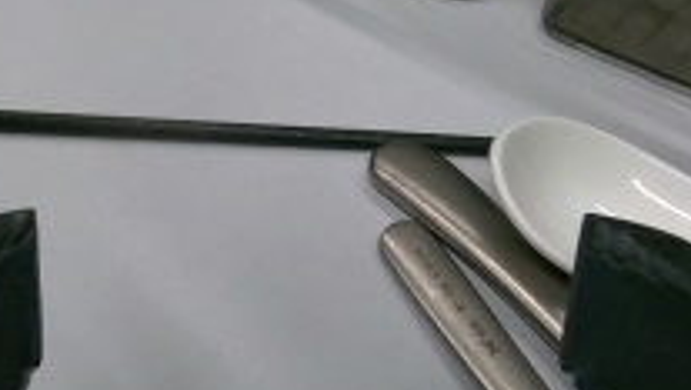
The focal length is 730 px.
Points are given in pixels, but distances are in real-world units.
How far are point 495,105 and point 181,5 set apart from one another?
0.10 metres

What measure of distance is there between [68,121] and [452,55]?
0.11m

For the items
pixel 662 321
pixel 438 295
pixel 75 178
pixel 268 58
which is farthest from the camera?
pixel 268 58

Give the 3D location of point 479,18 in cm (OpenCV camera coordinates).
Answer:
(3.9, -5.3, 22.6)

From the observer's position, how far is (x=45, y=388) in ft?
0.45

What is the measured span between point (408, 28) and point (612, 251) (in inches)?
5.81

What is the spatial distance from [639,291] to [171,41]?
166mm

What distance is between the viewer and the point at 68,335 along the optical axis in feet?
0.48

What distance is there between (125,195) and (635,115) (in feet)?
0.43

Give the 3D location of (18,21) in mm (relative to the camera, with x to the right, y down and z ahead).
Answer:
(-105, -56, 220)

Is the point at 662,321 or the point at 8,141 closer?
the point at 662,321

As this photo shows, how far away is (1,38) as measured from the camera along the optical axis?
0.21 meters

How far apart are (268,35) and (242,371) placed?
11.2cm

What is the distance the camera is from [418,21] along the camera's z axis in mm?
225

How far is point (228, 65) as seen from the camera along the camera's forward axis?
0.21m

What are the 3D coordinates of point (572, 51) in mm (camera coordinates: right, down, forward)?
(63, -41, 217)

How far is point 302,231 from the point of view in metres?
0.17

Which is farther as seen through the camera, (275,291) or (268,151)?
(268,151)

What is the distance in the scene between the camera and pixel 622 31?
0.21 metres

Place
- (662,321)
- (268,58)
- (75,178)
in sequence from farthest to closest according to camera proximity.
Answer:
1. (268,58)
2. (75,178)
3. (662,321)

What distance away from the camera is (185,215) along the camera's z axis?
170mm

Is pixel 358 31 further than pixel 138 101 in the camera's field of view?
Yes

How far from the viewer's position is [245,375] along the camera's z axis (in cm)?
14.3
